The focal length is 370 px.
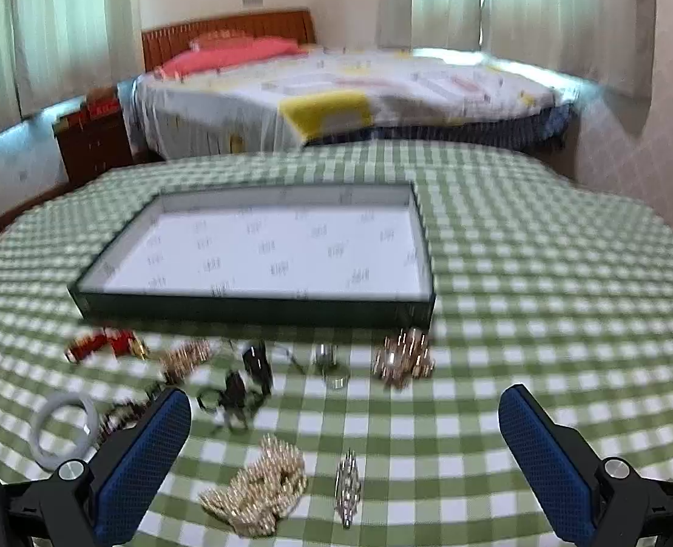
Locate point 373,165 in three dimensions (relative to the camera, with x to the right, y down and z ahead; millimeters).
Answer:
(54, -159, 535)

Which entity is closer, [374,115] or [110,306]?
[110,306]

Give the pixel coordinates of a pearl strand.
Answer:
(258,486)

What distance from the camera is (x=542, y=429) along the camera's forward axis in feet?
0.26

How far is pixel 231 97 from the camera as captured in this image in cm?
84.4

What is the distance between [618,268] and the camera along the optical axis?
32.9cm

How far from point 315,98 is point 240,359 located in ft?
2.09

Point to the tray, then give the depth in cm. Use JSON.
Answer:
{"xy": [260, 307], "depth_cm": 27.3}

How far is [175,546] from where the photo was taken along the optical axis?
150 millimetres

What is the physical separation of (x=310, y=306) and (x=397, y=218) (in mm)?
190

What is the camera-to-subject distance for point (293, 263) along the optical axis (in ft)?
1.17

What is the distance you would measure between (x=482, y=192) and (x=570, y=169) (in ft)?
4.76

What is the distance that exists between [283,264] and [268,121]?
490 millimetres

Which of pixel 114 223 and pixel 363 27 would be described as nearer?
pixel 114 223

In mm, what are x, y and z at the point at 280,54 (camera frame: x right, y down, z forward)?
(-366, -1400, 2086)

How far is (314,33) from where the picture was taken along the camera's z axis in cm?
260.4

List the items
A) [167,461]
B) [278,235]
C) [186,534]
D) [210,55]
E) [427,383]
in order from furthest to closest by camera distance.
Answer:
1. [210,55]
2. [278,235]
3. [427,383]
4. [186,534]
5. [167,461]

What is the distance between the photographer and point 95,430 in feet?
0.69

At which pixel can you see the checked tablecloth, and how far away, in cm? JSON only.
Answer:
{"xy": [527, 319], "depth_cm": 28.0}

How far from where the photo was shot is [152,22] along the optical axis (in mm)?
1921
